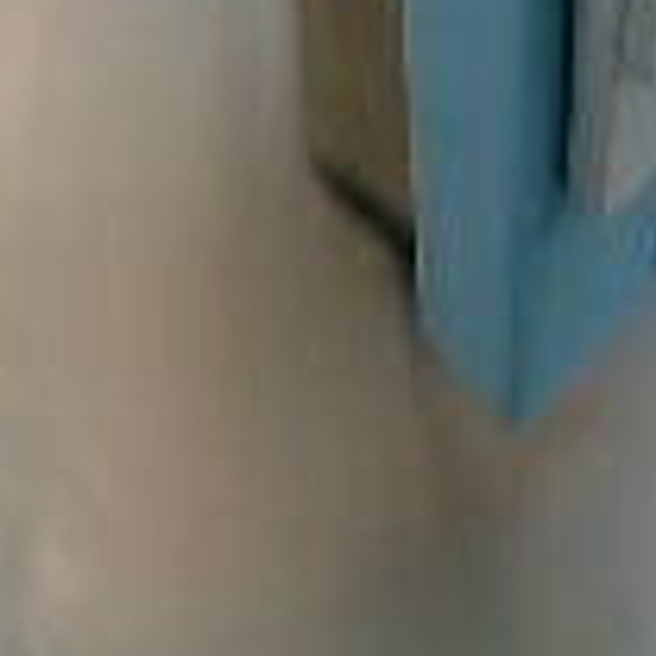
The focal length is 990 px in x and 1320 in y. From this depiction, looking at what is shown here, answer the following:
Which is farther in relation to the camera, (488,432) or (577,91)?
(488,432)

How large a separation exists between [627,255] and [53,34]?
0.619 feet

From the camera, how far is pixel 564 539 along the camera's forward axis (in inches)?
7.87

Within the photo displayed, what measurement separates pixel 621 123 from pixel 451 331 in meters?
0.060

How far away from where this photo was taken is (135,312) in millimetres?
245

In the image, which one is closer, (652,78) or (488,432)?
(652,78)

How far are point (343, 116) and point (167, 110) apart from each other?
0.076 m

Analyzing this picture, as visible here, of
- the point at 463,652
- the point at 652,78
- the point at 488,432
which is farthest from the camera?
the point at 488,432

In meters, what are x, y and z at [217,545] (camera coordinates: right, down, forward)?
(-0.022, 0.034, 0.212)

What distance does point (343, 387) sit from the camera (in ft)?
0.742

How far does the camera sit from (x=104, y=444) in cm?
22.8

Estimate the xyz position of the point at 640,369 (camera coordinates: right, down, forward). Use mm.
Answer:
(71, 7, 216)

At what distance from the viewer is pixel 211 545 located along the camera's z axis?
212 millimetres

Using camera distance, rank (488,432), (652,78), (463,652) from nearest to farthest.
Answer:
(652,78)
(463,652)
(488,432)

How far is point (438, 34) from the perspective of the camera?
13.7 centimetres

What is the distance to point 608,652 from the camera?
18.7cm

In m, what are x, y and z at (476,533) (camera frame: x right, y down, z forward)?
(0.031, 0.032, 0.204)

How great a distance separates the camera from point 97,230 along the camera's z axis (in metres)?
0.259

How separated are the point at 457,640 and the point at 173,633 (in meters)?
0.056

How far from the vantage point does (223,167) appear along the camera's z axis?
26.4cm

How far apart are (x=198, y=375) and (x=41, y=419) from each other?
0.035 metres
